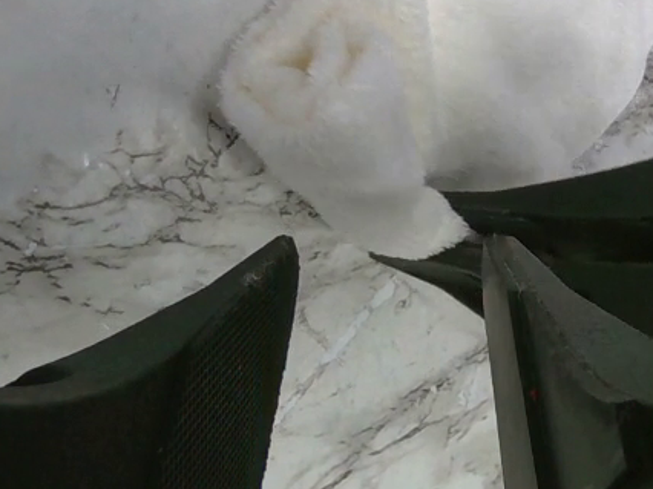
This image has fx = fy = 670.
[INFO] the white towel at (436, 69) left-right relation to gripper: Right.
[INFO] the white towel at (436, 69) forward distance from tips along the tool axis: 86 mm.
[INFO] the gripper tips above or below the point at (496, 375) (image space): Above.
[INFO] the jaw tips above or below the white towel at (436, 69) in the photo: Below.
